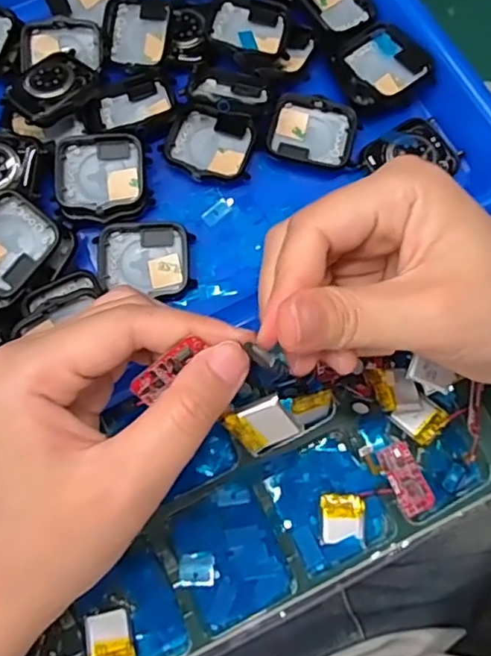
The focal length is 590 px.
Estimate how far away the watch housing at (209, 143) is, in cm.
30.1
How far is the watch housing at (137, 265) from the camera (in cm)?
28.3
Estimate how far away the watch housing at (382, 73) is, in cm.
30.6
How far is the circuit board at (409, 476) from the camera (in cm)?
26.6
